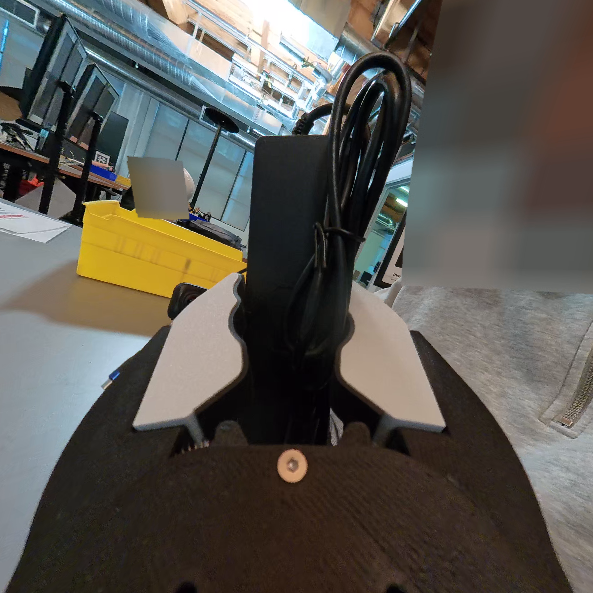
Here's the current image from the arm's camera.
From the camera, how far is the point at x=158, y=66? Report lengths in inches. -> about 163.6 inches
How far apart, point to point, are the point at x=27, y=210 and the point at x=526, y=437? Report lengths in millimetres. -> about 906 millimetres
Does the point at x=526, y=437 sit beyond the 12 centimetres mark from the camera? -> yes
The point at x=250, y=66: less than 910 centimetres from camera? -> yes
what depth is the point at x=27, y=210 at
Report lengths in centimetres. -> about 55.3 centimetres
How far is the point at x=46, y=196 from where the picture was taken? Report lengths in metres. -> about 0.906 metres
